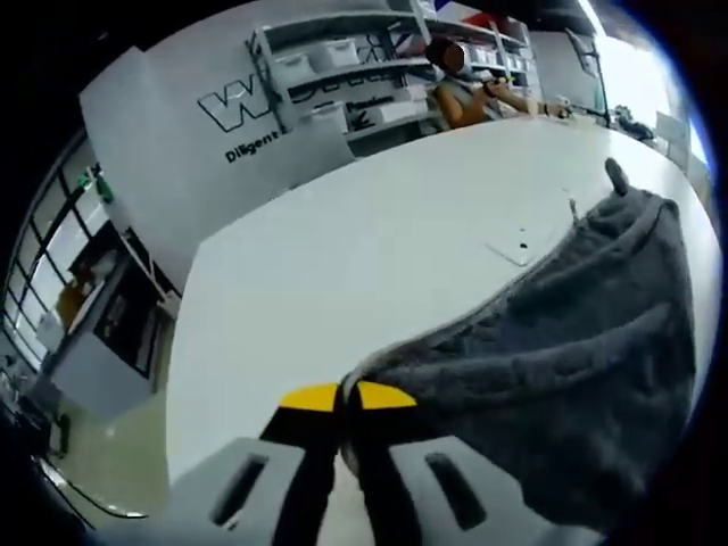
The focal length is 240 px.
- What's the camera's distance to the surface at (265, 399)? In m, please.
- 0.188 m
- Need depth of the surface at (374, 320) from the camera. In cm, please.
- 22.7 cm
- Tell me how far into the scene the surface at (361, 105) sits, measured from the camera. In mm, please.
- 1891 mm
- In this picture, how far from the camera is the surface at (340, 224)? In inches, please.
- 15.5 in
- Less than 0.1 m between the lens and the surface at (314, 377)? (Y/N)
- N
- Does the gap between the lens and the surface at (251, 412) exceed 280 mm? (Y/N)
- N
